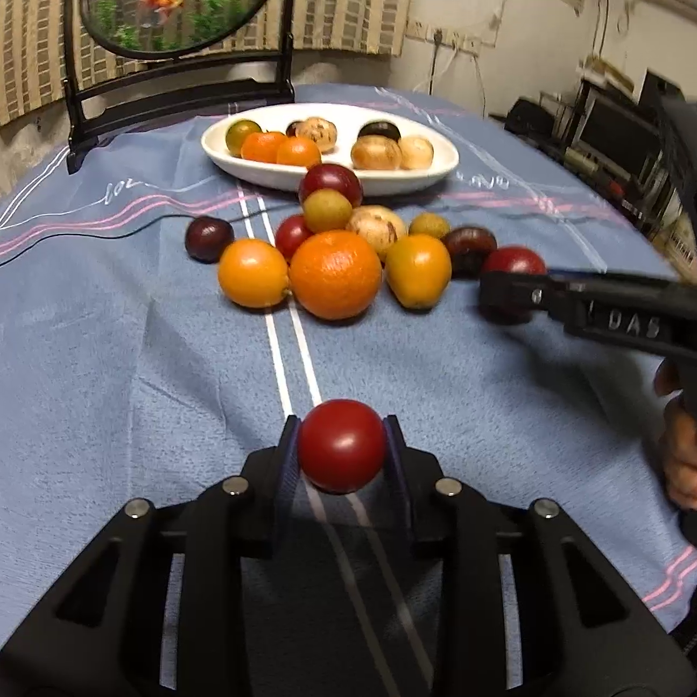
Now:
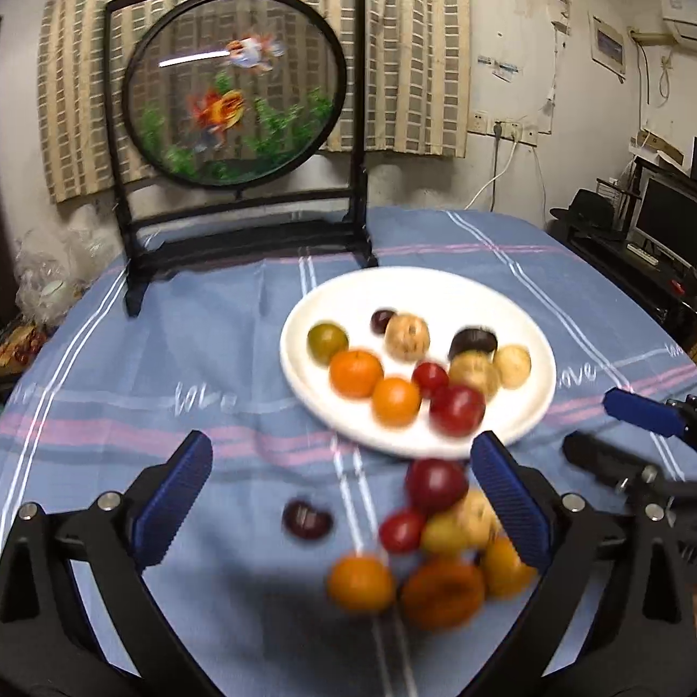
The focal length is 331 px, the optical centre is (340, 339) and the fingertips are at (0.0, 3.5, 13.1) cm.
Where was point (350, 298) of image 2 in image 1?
[268, 118]
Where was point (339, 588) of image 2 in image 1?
[229, 268]
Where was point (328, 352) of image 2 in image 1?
[243, 136]
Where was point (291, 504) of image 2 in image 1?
[194, 221]
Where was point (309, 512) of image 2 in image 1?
[209, 221]
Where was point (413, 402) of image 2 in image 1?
[314, 153]
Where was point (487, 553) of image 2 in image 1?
[388, 254]
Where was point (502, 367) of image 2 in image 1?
[405, 149]
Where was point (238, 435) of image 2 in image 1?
[155, 199]
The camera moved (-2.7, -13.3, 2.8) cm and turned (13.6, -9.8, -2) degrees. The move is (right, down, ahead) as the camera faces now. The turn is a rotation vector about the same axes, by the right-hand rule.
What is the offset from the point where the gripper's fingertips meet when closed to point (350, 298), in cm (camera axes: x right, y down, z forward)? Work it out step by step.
Match in image 1: (268, 118)
Lens distortion: too large to triangulate
Estimated depth ≈ 36.4 cm
Right of the camera = (x - centre x) · depth / focal length = (350 - 340) · 36.4 / 331 = 1.1 cm
Down from the camera = (y - centre y) · depth / focal length = (298 - 339) · 36.4 / 331 = -4.5 cm
From the fingertips = (right, down, depth) - fingertips = (1.1, -4.5, 36.4) - (0.0, 3.5, 13.1) = (1.1, -8.0, 23.3) cm
Between the fingers? no
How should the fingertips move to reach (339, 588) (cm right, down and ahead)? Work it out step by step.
Match in image 1: (229, 268)
Lens distortion: too large to triangulate
Estimated depth ≈ 13.8 cm
Right of the camera ≈ 0.0 cm
Down from the camera ≈ 13.1 cm
From the fingertips = (right, down, depth) - fingertips = (0.0, 13.1, 13.8) - (0.0, 3.5, 13.1) = (0.0, 9.6, 0.7) cm
Between the fingers? no
